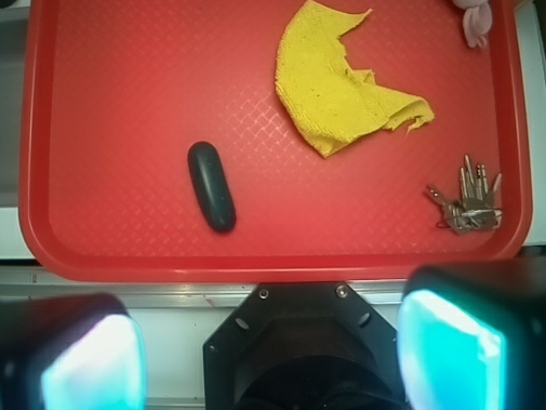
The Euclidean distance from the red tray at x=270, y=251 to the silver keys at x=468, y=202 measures 16 cm.
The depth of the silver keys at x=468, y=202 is 28 cm.
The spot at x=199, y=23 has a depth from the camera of 29 cm.
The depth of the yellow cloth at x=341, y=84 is 27 cm.
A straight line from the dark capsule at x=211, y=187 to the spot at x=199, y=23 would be 14 cm long.
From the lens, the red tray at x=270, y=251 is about 28 cm away.
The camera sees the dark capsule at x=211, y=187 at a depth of 27 cm.
